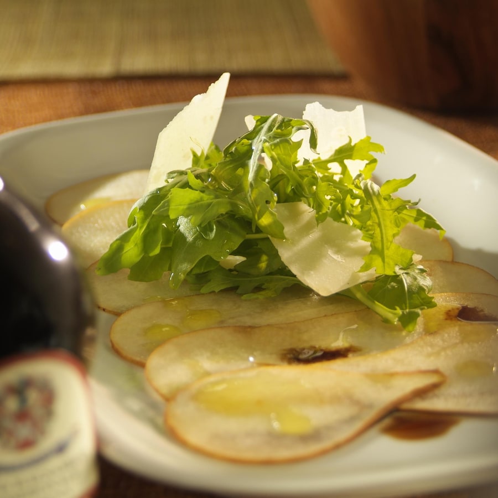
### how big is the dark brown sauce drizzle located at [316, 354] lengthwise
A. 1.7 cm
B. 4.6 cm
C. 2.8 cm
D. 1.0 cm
C.

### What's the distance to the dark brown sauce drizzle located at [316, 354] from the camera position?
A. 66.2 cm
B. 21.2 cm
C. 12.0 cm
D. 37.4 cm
D.

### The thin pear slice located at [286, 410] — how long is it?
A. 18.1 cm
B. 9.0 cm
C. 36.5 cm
B.

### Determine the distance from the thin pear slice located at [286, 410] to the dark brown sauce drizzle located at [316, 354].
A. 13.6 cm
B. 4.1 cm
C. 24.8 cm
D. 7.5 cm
B.

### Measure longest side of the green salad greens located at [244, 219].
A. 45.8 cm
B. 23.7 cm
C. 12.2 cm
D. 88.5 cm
C.

